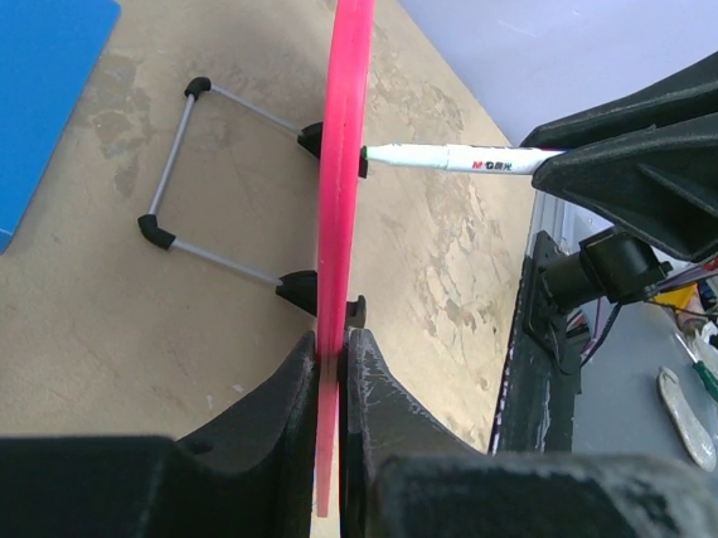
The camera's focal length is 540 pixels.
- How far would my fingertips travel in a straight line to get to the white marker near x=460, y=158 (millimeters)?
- From the end effector fingertips to the white marker near x=460, y=158 it is 86 millimeters.
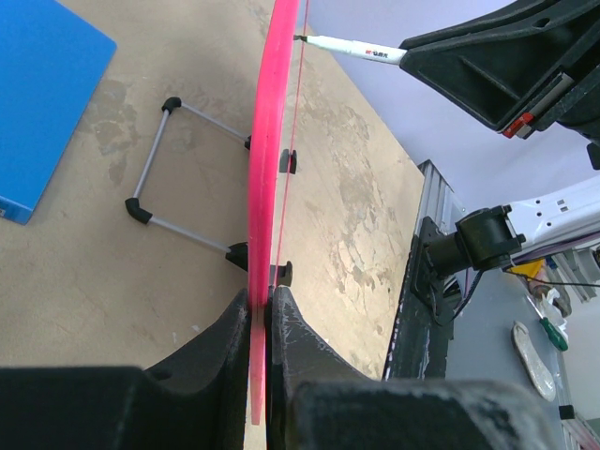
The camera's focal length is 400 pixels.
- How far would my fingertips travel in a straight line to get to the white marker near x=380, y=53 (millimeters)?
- From the end effector fingertips to the white marker near x=380, y=53 it is 187 millimeters.
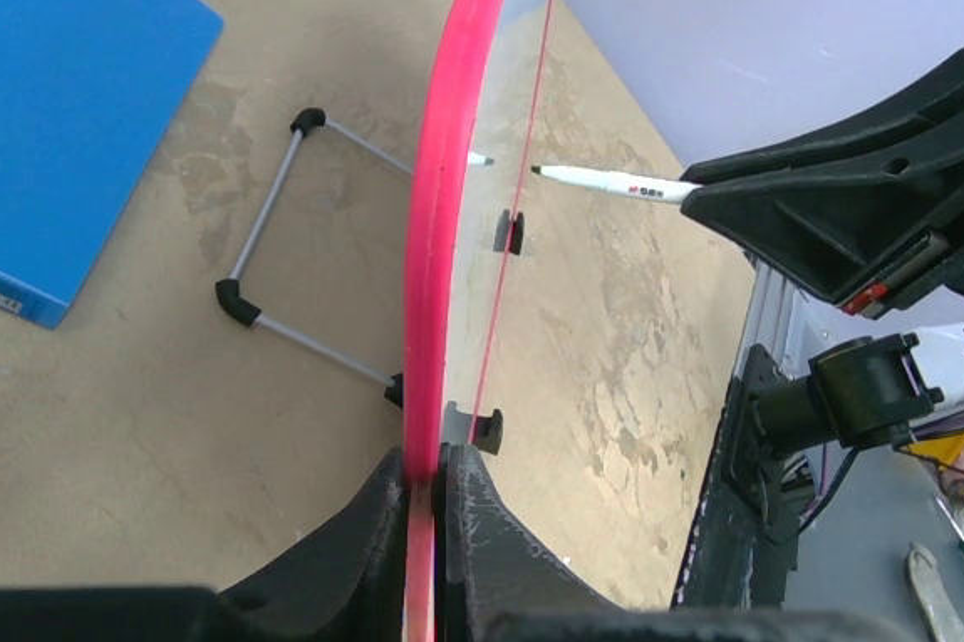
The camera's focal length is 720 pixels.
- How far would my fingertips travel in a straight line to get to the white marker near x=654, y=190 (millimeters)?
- From the end effector fingertips to the white marker near x=654, y=190 it is 207 millimeters.
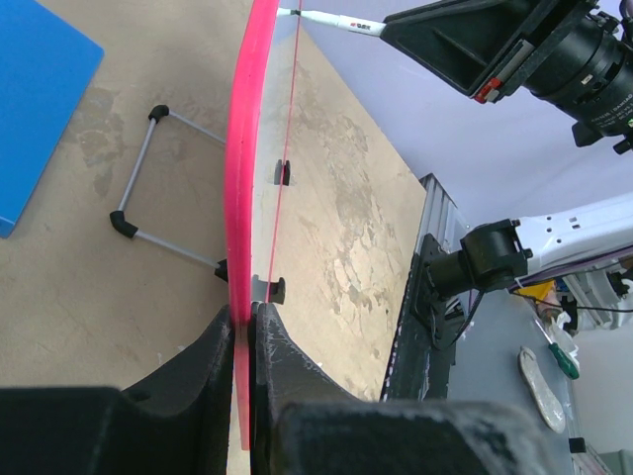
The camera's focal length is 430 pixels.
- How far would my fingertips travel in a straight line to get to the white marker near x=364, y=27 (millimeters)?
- From the end effector fingertips to the white marker near x=364, y=27 it is 263 millimeters.
